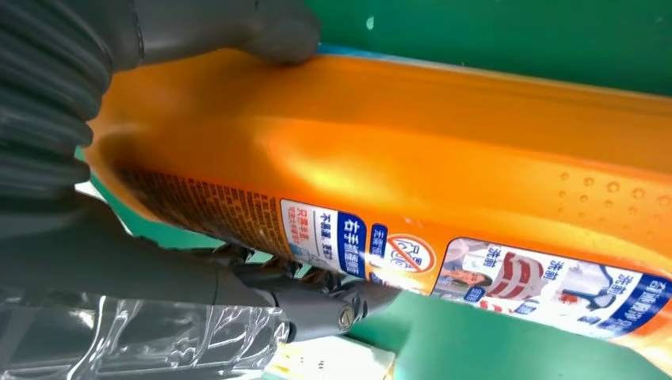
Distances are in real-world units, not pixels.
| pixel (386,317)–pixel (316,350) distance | 9.6 cm |
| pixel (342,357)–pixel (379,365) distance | 3.7 cm |
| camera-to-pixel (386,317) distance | 30.8 cm |
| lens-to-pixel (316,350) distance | 35.5 cm |
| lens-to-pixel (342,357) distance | 34.8 cm |
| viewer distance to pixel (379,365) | 33.9 cm |
